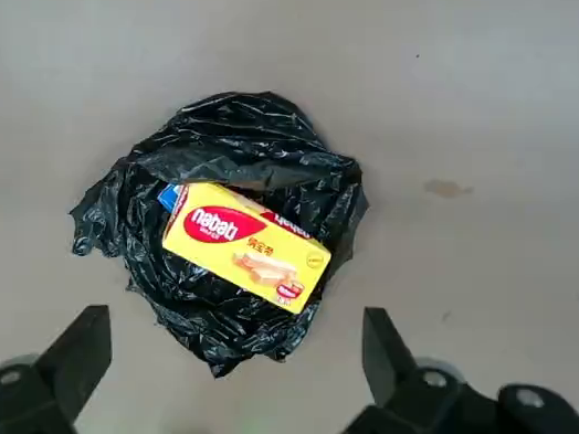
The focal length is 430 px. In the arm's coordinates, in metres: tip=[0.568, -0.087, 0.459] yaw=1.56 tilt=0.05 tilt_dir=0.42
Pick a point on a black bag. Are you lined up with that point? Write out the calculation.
Black bag: pixel (253, 144)
Where the gripper would land: (253, 170)
Error right in the image ≈ 0.000 m
Error up in the image ≈ 0.020 m
Image right, in the arm's axes = (cos(yaw), sin(yaw)) = (cos(1.56), sin(1.56)) = (0.011, 1.000)
Image up, in the arm's axes = (-sin(yaw), cos(yaw)) = (-1.000, 0.011)
Move = error right * image right + error up * image up = 0.000 * (0.011, 1.000) + 0.020 * (-1.000, 0.011) = (-0.020, 0.000) m
Goal = tip + move = (0.568, -0.087) + (-0.020, 0.000) = (0.548, -0.087) m
Length of the move = sqrt((-0.020)^2 + 0.000^2) = 0.02000 m
Lined up (within 0.02 m)? 0.02000 >= 0.02, so no
